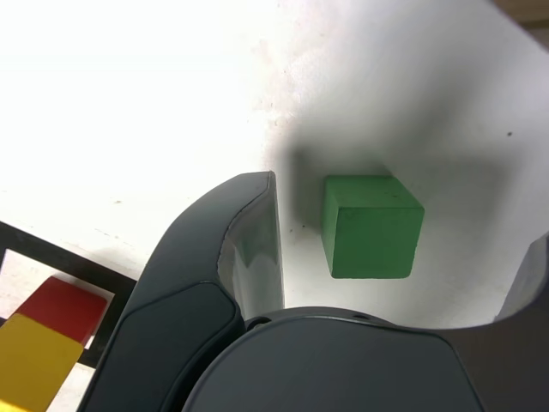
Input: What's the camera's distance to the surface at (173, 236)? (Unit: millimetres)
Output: Its depth is about 89 millimetres.
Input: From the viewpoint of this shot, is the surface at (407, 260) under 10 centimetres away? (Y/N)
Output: N.
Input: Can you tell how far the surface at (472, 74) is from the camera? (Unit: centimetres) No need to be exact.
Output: 16 centimetres, roughly.
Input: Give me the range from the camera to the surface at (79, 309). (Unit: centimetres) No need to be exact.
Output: Roughly 21 centimetres.
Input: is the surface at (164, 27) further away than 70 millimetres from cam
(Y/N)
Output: Y.
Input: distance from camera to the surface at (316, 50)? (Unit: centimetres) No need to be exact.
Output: 16 centimetres from the camera.
